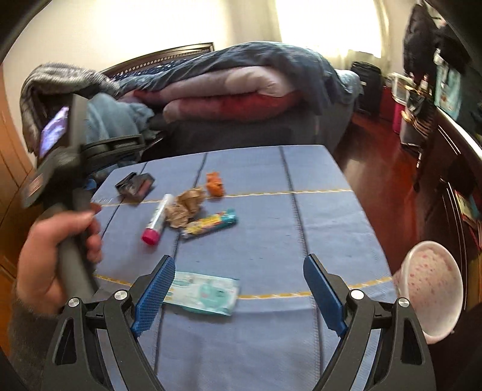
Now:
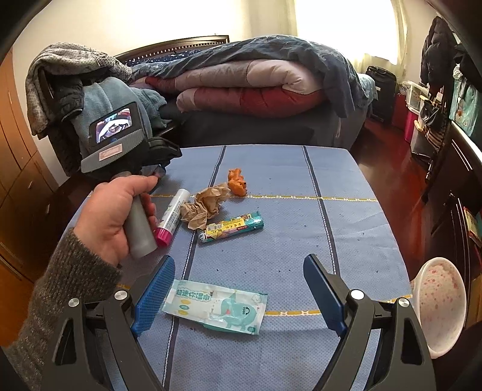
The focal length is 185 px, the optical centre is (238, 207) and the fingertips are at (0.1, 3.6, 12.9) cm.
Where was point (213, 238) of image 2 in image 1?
[193, 234]
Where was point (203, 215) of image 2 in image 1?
[184, 214]
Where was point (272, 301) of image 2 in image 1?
[246, 286]
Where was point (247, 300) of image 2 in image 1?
[221, 285]
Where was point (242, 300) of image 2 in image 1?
[216, 285]
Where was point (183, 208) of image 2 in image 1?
[167, 210]
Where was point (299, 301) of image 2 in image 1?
[271, 285]
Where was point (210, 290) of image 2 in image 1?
[190, 277]
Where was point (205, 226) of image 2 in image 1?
[186, 224]
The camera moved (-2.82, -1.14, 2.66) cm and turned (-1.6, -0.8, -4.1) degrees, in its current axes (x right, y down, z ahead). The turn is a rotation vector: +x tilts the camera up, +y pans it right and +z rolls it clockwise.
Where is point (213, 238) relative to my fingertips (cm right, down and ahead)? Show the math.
Match in image 1: (193, 234)
Lens distortion: small
With the camera's turn undone = (193, 234) rotated by (1.6, 0.8, 4.1) degrees = (194, 226)
Parallax in x = 194 − 213 = -19 px
Pixels from centre = 194 − 238 = -44 px
Depth = (focal length × move right − pixels from centre × move ahead) / parallax = (185 × (-2.82) − (-44) × 2.66) / (-19) = (-521.7 − (-117.04)) / (-19) = -404.66 / (-19) = 21.3 cm
Right of the camera = (x − centre x) × depth / focal length = (213 − 238) × 21.3 / 185 = -2.9 cm
Down from the camera = (y − centre y) × depth / focal length = (238 − 207) × 21.3 / 185 = 3.6 cm
Offset = (right, down, depth) − fingertips = (-2.9, 3.6, 21.3) − (0.1, 3.6, 12.9) = (-3.0, 0.0, 8.4) cm
Between the fingers? no
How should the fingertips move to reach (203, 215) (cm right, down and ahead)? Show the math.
Match in image 1: (184, 214)
Lens distortion: too large to triangulate
Depth by eye ≈ 21.0 cm
Right of the camera = (x − centre x) × depth / focal length = (203 − 238) × 21.0 / 185 = -4.0 cm
Down from the camera = (y − centre y) × depth / focal length = (215 − 207) × 21.0 / 185 = 0.9 cm
Offset = (right, down, depth) − fingertips = (-4.0, 0.9, 21.0) − (0.1, 3.6, 12.9) = (-4.1, -2.7, 8.1) cm
Between the fingers? no
